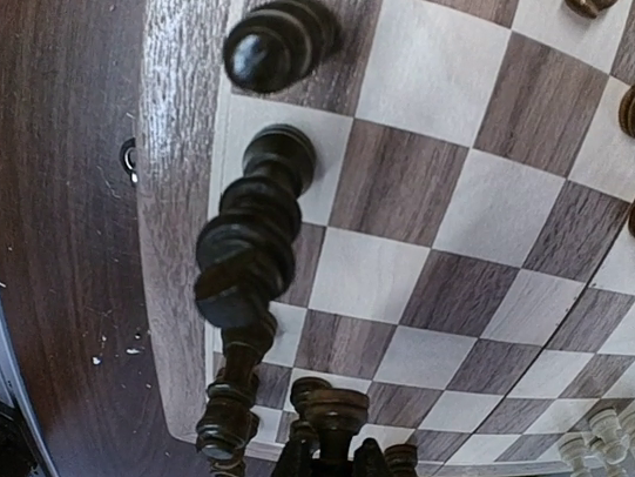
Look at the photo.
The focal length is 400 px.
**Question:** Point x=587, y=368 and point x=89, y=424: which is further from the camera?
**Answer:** point x=89, y=424

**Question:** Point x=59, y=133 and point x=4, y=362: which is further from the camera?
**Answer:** point x=4, y=362

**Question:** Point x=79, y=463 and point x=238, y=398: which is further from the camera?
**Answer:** point x=79, y=463

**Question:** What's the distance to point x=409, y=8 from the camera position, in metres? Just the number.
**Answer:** 0.075

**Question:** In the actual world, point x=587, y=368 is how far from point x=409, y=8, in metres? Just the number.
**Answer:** 0.151

